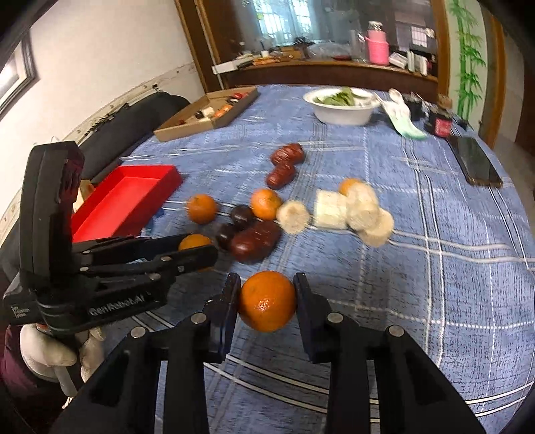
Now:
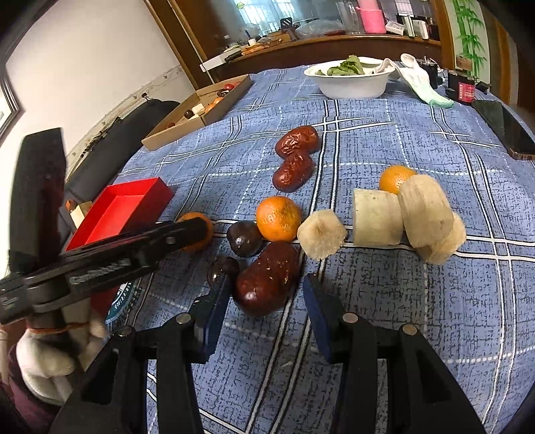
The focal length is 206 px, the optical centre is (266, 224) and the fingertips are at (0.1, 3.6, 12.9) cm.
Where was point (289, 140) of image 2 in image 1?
[281, 153]
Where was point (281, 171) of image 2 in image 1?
[271, 174]
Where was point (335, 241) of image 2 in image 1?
[302, 222]
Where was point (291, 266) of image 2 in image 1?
[272, 235]
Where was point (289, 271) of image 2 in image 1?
[270, 238]
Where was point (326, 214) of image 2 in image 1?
[297, 203]
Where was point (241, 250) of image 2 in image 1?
[238, 223]
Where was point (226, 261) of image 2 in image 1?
[226, 229]
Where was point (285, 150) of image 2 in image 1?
[277, 160]
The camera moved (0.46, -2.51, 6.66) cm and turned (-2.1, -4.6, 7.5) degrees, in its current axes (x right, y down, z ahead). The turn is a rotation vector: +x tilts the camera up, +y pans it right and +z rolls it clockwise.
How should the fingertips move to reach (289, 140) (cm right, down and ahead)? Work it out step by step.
In image 1: (281, 153)
Lens distortion: small
Without the rotation = (281, 153) rotated by (2.1, 4.6, -7.5) degrees = (288, 141)
Disparity in x = 288 - 289 = -1 px, too small to triangulate
Depth by eye ≈ 19.4 cm
Right of the camera ≈ 2.3 cm
Down from the camera ≈ -8.5 cm
Offset = (right, down, depth) - fingertips = (2.3, -8.5, 19.4) - (0.1, 3.6, 12.9) = (2.2, -12.1, 6.5) cm
Would the fingertips close on that exact spot? no
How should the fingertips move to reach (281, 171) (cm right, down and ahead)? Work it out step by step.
In image 1: (271, 174)
Lens distortion: small
Without the rotation = (271, 174) rotated by (2.1, 4.6, -7.5) degrees = (281, 164)
Disparity in y = 164 - 171 = -7 px, too small to triangulate
Depth by eye ≈ 17.0 cm
Right of the camera = (x - centre x) · depth / focal length = (281 - 266) · 17.0 / 206 = 1.2 cm
Down from the camera = (y - centre y) · depth / focal length = (171 - 224) · 17.0 / 206 = -4.4 cm
Offset = (right, down, depth) - fingertips = (1.2, -4.4, 17.0) - (0.1, 3.6, 12.9) = (1.1, -8.0, 4.1) cm
Would the fingertips close on that exact spot? no
